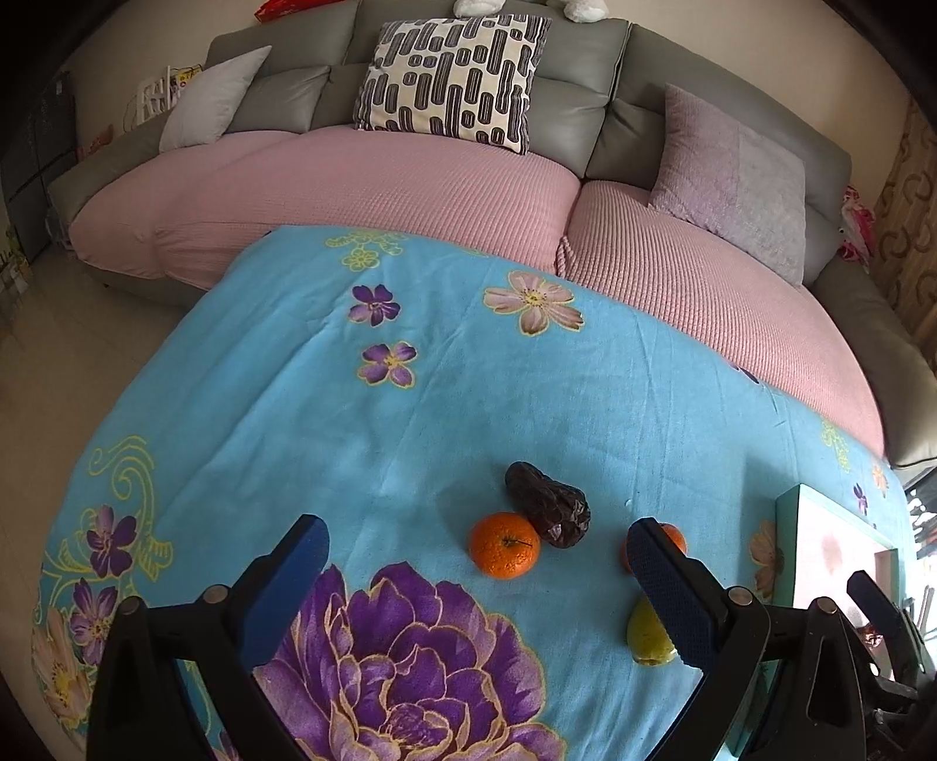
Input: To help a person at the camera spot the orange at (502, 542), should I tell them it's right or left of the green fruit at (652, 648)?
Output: Left.
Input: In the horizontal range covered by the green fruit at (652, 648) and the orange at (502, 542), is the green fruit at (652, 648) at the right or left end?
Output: Right.
